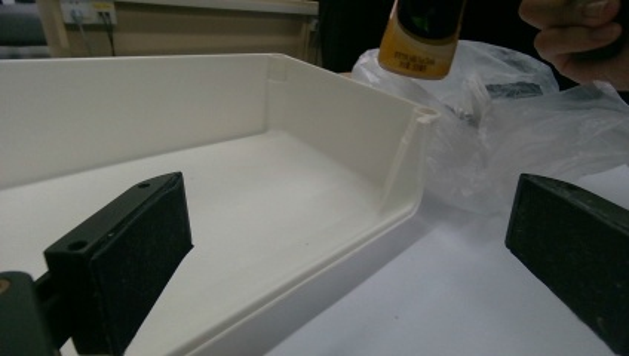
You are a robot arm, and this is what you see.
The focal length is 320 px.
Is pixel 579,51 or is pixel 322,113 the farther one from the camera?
That would be pixel 322,113.

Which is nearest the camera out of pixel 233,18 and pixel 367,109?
Pixel 367,109 is nearer the lens.

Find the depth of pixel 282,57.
It's about 12.9 inches away.

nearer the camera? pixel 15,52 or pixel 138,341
That would be pixel 138,341.

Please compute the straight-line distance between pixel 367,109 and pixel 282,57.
approx 4.6 inches

